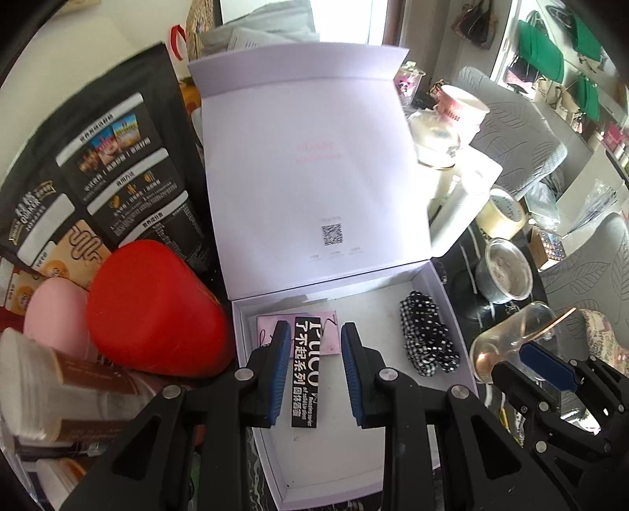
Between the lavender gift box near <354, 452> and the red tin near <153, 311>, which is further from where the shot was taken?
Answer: The lavender gift box
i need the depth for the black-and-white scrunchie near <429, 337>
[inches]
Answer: 9.0 inches
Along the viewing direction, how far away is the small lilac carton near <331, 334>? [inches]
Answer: 10.0 inches
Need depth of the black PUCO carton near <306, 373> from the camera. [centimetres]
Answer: 22.1 centimetres
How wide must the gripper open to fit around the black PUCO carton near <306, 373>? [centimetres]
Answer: 2.6 centimetres
